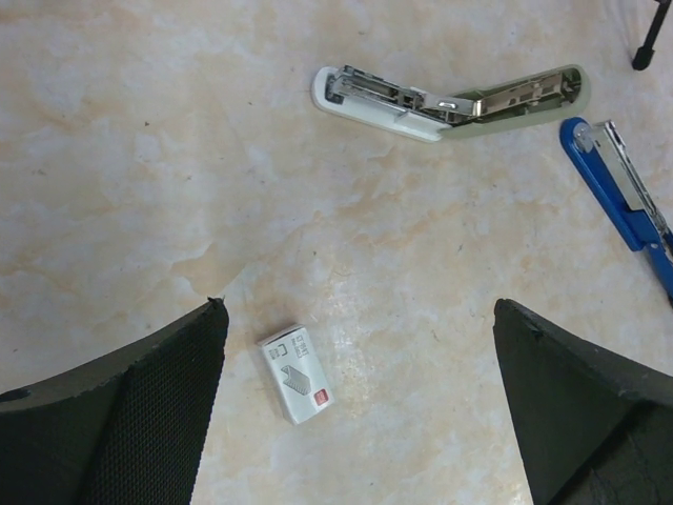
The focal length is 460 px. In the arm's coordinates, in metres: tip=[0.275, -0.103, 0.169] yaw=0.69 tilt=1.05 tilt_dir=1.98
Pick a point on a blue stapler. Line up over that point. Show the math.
Blue stapler: pixel (594, 147)
Where the gripper would land: (255, 307)
Error right in the picture ≈ 0.303 m
Error up in the picture ≈ 0.147 m
Picture right, in the arm's axes = (cos(yaw), sin(yaw)) = (cos(0.69), sin(0.69)) = (0.771, 0.637)
Picture up, in the arm's axes = (-sin(yaw), cos(yaw)) = (-0.637, 0.771)
Move = error right × picture right + error up × picture up = 0.303 × (0.771, 0.637) + 0.147 × (-0.637, 0.771) = (0.140, 0.306) m
Target = tip + move = (0.275, -0.103) + (0.140, 0.306) = (0.415, 0.203) m
Distance to move = √(0.140² + 0.306²) = 0.337 m
Already lined up (within 0.02 m)? 0.337 ≥ 0.02, so no
